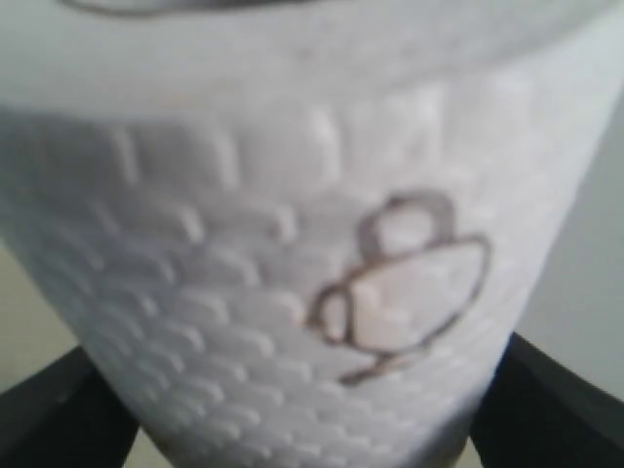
Between the surface at 206,96 and the surface at 74,355, the lens is nearest to the surface at 206,96.
The distance from the camera to the roll near 293,264 is 5.2 cm.
From the camera's viewpoint, the closer of the surface at 169,386 and the surface at 570,257 is the surface at 169,386.
